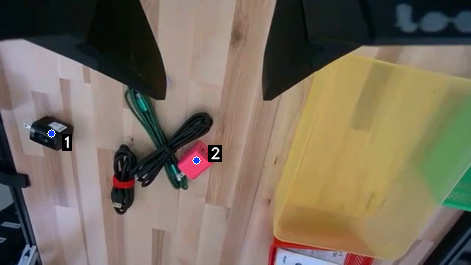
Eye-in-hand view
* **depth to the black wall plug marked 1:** 32.5 cm
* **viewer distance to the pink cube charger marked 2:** 32.6 cm
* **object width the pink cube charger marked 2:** 3.7 cm
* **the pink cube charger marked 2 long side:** 6.6 cm
